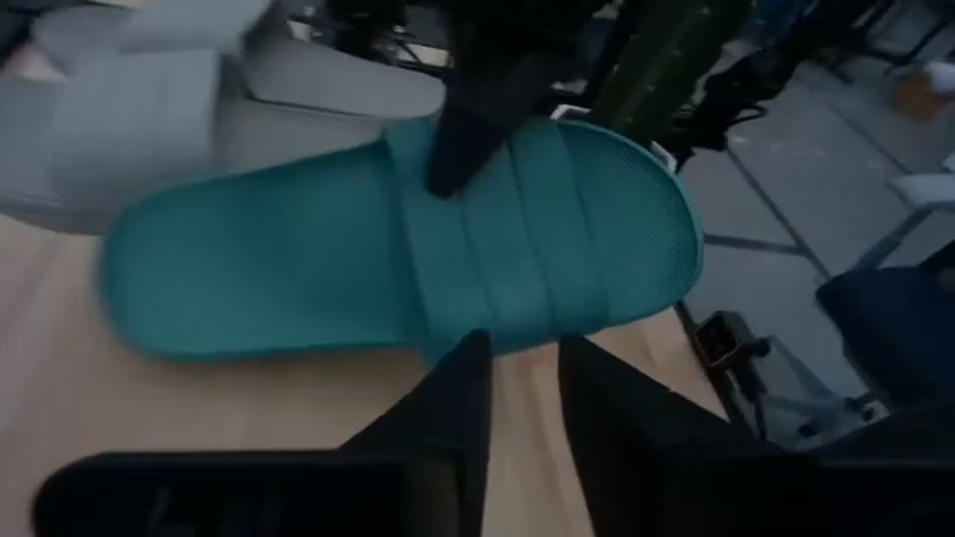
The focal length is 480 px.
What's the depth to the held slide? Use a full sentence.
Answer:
From the lens, the held slide is about 20.3cm away.
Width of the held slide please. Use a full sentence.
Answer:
In reality, the held slide is 9.4cm wide.
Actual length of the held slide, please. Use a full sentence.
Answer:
Measured along its longest side, the held slide is about 25.3cm.
